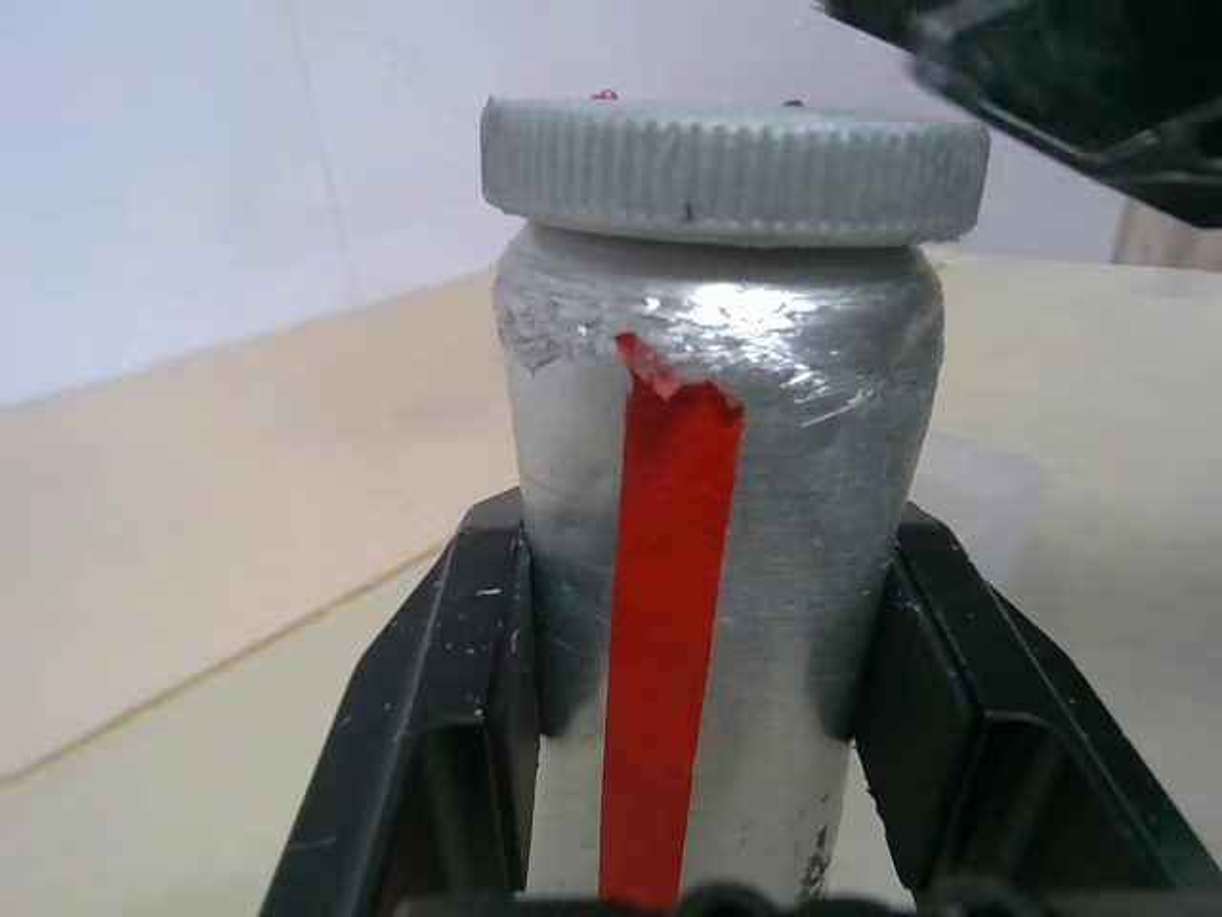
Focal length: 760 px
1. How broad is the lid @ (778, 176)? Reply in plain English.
In reality, the lid @ (778, 176) is 1 cm wide.
